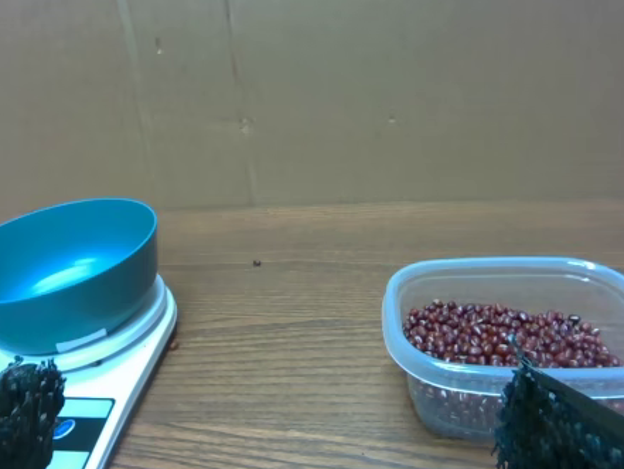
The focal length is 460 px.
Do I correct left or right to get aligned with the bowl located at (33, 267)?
left
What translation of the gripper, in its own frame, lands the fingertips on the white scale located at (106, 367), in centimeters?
13.7 left, 17.2 down, 19.6 forward
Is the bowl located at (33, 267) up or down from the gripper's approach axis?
down
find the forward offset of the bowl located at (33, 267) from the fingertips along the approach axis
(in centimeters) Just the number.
29.7
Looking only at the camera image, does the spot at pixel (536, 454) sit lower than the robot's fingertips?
yes
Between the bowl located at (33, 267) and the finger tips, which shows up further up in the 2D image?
the bowl located at (33, 267)
